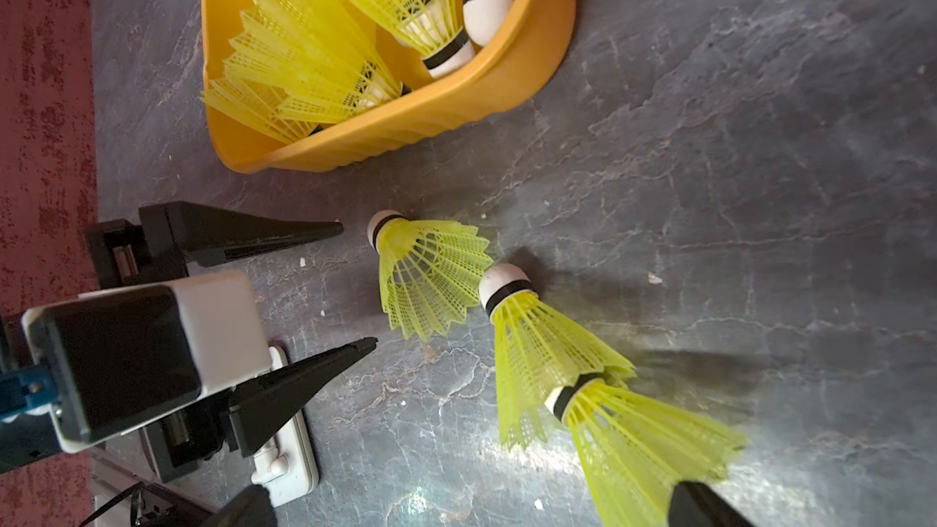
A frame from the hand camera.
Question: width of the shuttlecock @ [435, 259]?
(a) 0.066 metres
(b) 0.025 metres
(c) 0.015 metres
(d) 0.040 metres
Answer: a

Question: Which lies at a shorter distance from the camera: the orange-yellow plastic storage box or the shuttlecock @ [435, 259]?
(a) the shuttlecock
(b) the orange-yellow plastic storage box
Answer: b

